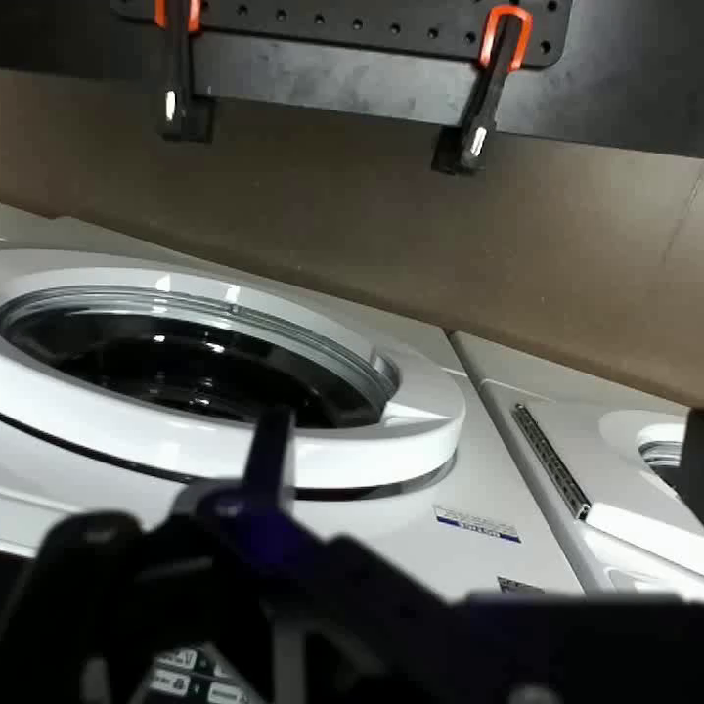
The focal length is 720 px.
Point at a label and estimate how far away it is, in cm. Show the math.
Position in the image: (451, 516)
Edge pixels: (435, 513), (518, 534)
Span in the image = √((518 − 435)² + (534 − 513)²) = 86 px
Real span ≈ 7.5 cm
Distance from the camera = focal length × real span ÷ span in the image = 720 × 7.5 ÷ 86 = 62.8 cm
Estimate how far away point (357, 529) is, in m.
0.54
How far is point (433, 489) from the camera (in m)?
0.65
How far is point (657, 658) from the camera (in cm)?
8.6
